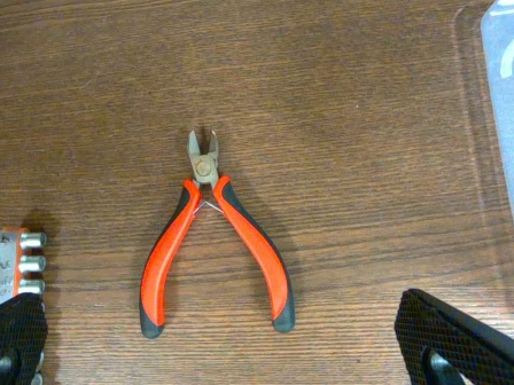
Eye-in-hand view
State the lateral offset of the handle at (262, 248) with respect to the gripper tips. Answer: right by 0.8 inches
how far is the handle at (262, 248) in front of gripper along the direction its pointing Answer: 3.0 inches
How far away from the fingertips is the metal bit holder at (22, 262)? Answer: 5.8 inches
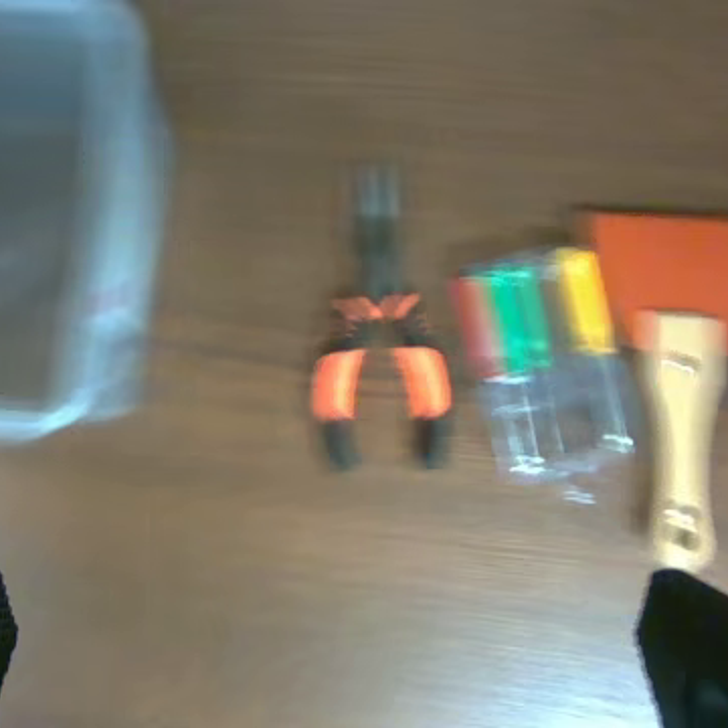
State the lateral offset of the orange blade at (686, 263) with respect to the gripper tips. Answer: right by 7.5 inches
how far is the orange blade at (686, 263) in front of gripper along the direction its pointing Answer: 10.5 inches
How far away from the fingertips is the handle at (686, 336)? Answer: 12.3 inches
